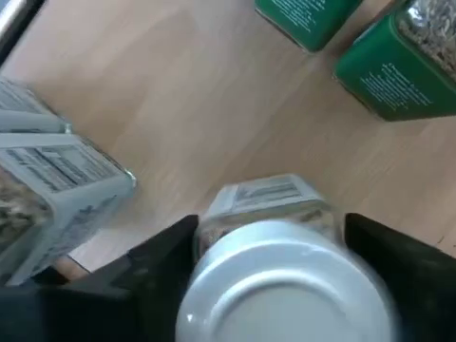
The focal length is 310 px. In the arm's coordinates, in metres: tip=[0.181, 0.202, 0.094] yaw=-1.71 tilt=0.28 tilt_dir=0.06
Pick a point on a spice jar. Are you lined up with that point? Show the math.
Spice jar: pixel (445, 61)
Where the gripper would land: (269, 227)
Offset right in the picture ≈ 0.047 m
Offset up in the picture ≈ 0.051 m
Picture right, in the arm's axes = (cos(yaw), sin(yaw)) = (cos(-1.71), sin(-1.71)) = (-0.139, -0.990)
Picture up, in the arm's axes = (-sin(yaw), cos(yaw)) = (0.990, -0.139)
Move = offset right · picture right + offset up · picture up = 0.047 · (-0.139, -0.990) + 0.051 · (0.990, -0.139) = (0.044, -0.054) m
Goal = tip + move = (0.181, 0.202) + (0.044, -0.054) = (0.225, 0.148) m
Distance to move = √(0.044² + (-0.054)²) = 0.070 m
Lined up (within 0.02 m)? 0.070 ≥ 0.02, so no
